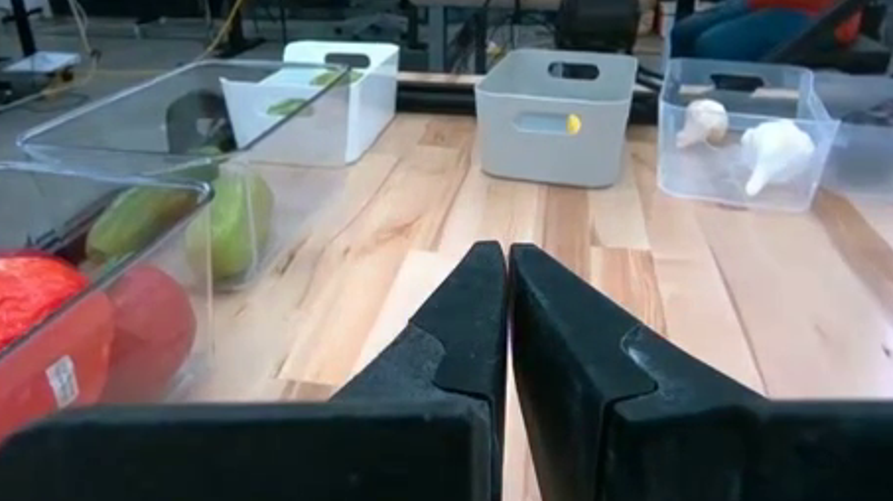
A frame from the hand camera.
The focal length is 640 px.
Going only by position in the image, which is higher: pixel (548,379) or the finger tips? the finger tips
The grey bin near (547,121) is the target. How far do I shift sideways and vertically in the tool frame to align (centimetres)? right: 7 / down: 9
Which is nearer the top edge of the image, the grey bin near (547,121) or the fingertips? the grey bin near (547,121)
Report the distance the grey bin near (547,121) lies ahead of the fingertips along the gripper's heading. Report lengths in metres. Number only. 0.42
